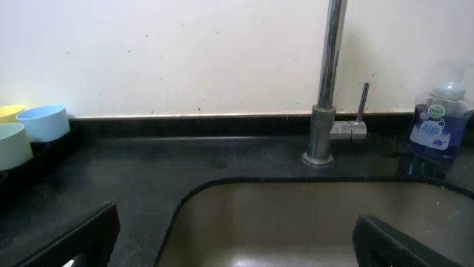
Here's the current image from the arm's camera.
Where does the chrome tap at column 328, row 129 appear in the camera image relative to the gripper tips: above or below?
Above
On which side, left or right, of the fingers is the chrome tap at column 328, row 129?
right
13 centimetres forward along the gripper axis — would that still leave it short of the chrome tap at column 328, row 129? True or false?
True
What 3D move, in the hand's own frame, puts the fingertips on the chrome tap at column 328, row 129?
Right: 13.9 centimetres, then down: 9.4 centimetres, then forward: 27.1 centimetres
